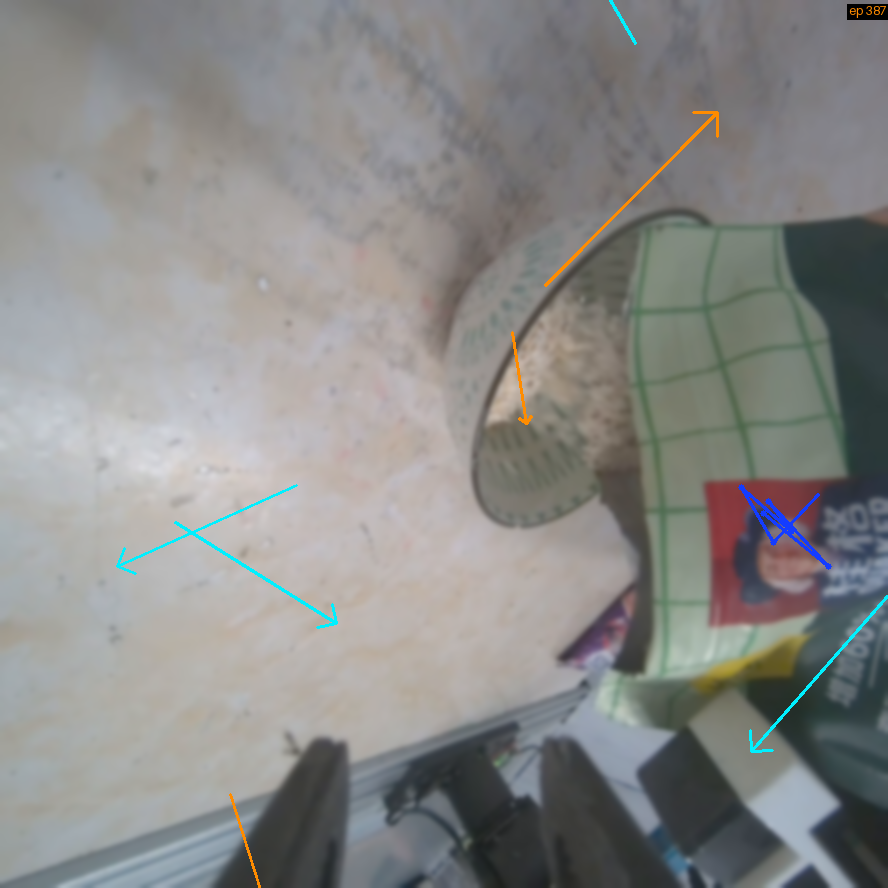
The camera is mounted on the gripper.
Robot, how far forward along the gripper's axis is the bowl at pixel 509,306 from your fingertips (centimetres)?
About 8.4 cm
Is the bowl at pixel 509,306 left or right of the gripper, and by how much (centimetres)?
Right: 2.4 cm
